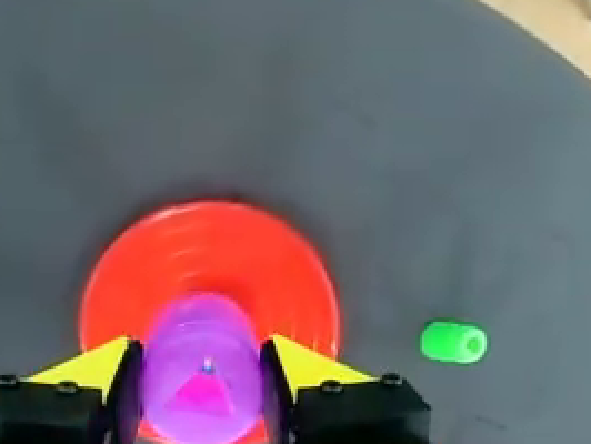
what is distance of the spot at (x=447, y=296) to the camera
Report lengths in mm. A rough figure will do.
It's about 335 mm away.
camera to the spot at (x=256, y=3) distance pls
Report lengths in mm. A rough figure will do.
That's 352 mm.
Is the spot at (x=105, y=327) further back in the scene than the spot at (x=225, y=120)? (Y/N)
N.
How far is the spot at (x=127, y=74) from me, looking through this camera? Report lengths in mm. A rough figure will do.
The depth is 326 mm.
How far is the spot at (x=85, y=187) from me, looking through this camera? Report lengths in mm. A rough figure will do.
Looks like 308 mm.
